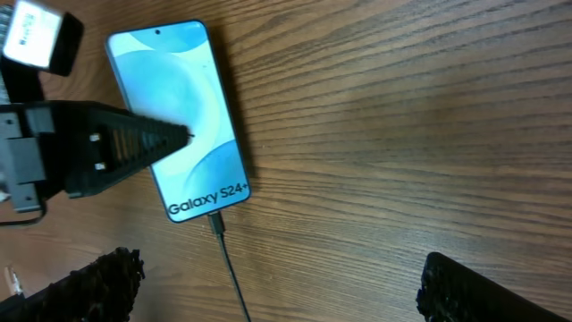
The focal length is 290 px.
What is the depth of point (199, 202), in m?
0.246
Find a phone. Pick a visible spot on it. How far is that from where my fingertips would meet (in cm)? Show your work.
Where the fingertips would meet: at (282, 266), depth: about 9.5 cm
Phone: at (162, 57), depth: about 21.8 cm
Ahead = object depth - fingertip depth = 21.8 - 9.5 = 12.3 cm
Right of the fingertips: about -9.1 cm
Down from the fingertips: about -11.2 cm
Distance = sqrt(ahead^2 + right^2 + down^2) = sqrt(12.3^2 + (-9.1)^2 + (-11.2)^2) = 19.0 cm
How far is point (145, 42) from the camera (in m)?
0.212
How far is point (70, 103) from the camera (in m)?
0.189
